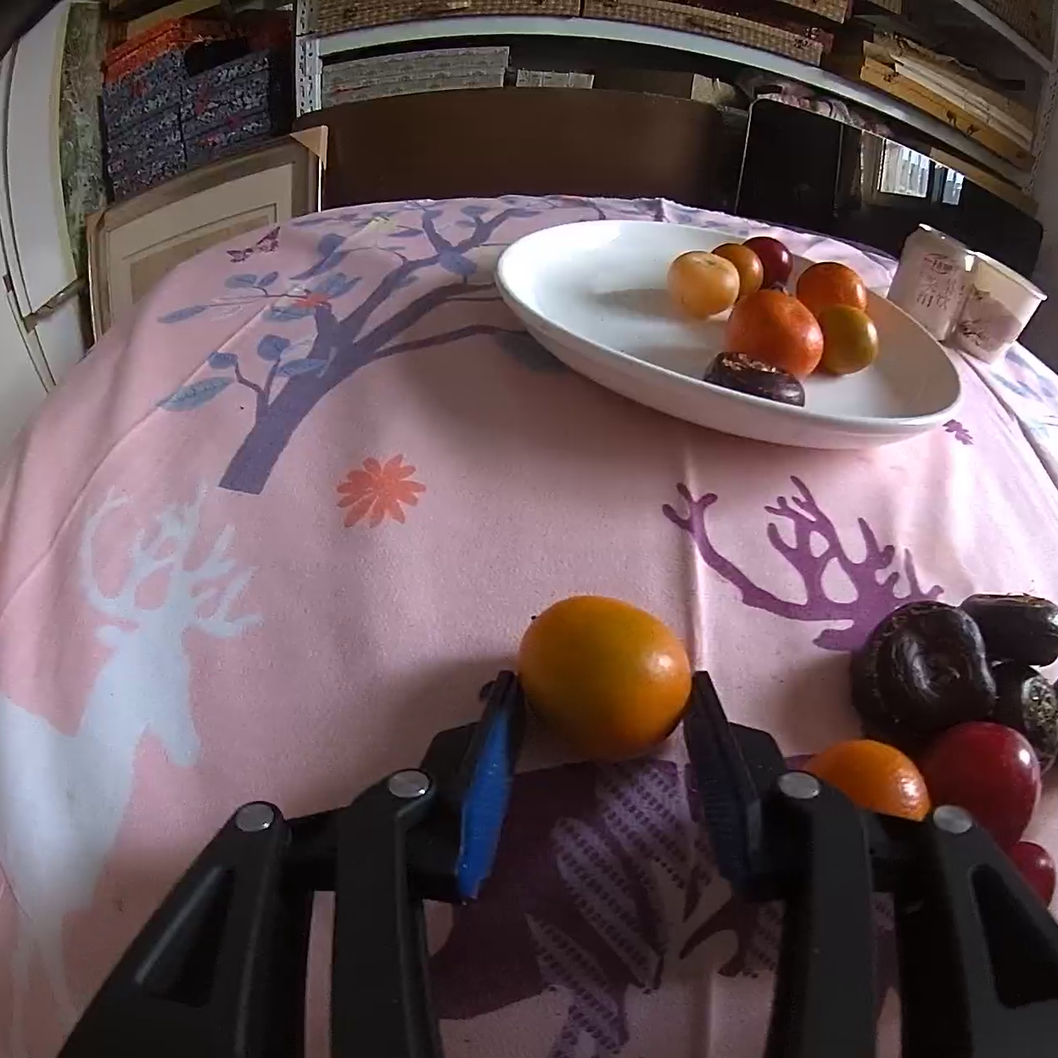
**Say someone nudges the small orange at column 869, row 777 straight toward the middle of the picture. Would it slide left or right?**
Left.

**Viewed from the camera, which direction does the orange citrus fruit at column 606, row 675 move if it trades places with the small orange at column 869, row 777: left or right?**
Right.

